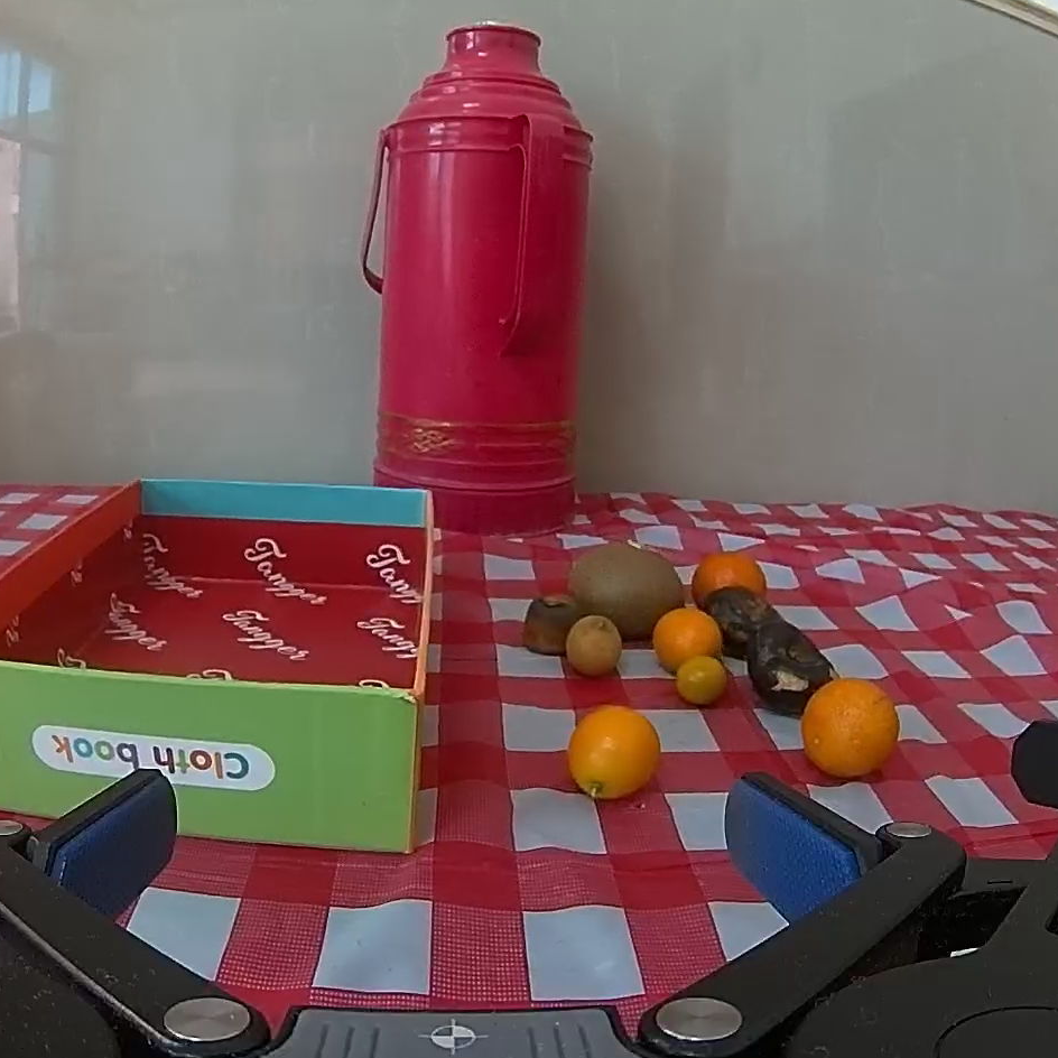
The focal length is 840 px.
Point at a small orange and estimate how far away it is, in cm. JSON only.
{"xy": [612, 754], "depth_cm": 27.3}
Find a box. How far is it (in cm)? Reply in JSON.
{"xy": [232, 639], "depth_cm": 38.7}
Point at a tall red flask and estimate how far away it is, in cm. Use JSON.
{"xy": [482, 168], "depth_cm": 48.5}
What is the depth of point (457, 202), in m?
0.50
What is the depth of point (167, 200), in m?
0.63
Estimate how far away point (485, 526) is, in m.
0.56
